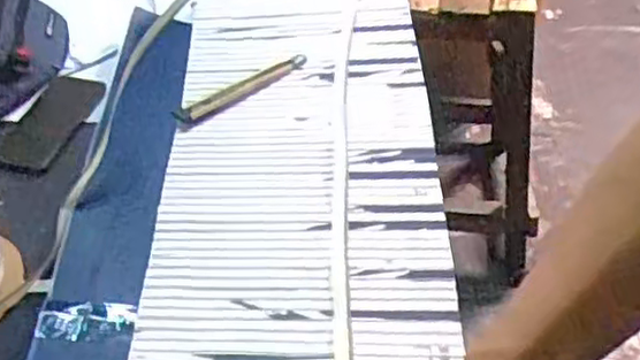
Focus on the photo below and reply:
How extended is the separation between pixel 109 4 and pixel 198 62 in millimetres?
550

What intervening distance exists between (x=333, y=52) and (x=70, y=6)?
2.143 ft

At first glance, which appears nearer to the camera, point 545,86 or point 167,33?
point 167,33

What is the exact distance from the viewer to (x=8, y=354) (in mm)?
749

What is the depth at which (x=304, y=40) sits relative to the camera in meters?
0.80

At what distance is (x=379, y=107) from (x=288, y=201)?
0.15 meters

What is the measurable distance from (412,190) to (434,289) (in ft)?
0.33

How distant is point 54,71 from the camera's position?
1.02 meters

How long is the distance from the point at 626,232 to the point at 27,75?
2.610 ft

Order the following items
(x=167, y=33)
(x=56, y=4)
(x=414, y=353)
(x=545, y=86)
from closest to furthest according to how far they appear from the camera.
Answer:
(x=414, y=353), (x=167, y=33), (x=56, y=4), (x=545, y=86)

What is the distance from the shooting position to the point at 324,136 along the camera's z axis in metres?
0.70

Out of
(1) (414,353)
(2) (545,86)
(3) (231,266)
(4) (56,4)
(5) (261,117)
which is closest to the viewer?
(1) (414,353)

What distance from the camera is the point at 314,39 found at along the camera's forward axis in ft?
2.64

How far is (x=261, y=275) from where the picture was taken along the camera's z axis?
0.59 m

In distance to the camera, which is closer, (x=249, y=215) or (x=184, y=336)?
(x=184, y=336)

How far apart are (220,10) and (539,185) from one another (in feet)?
4.31

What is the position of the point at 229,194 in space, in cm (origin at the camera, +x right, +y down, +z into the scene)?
(-7.5, 1.3, 64.6)

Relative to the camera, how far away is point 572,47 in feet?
8.26

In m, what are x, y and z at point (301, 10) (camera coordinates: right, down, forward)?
(-0.021, -0.184, 0.842)

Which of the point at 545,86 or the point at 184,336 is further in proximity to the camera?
the point at 545,86

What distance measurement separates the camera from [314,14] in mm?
837

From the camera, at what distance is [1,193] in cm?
90.5

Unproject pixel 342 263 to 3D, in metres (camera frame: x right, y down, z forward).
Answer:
(0.016, 0.063, 0.591)
